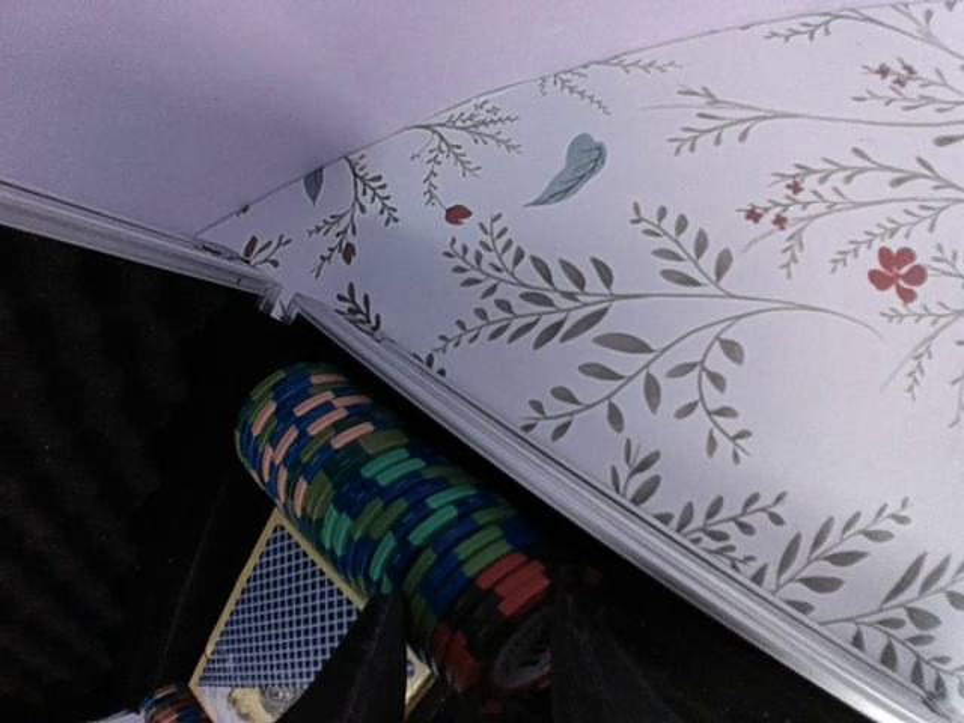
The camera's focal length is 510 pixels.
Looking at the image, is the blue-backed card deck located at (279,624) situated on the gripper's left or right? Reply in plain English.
Compared with the jaws, the blue-backed card deck located at (279,624) is off to the left.
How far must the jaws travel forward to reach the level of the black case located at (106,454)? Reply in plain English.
The fingertips would come level with the black case located at (106,454) after a forward move of 3.0 cm.
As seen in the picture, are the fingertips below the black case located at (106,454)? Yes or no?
Yes.
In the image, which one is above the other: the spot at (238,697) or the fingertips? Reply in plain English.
The fingertips appear above the spot at (238,697) in the image.
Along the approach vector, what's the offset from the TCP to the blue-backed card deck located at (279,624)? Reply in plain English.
The remaining forward travel before the fingers are even with the blue-backed card deck located at (279,624) is 1.7 cm.
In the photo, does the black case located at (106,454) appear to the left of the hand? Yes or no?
yes
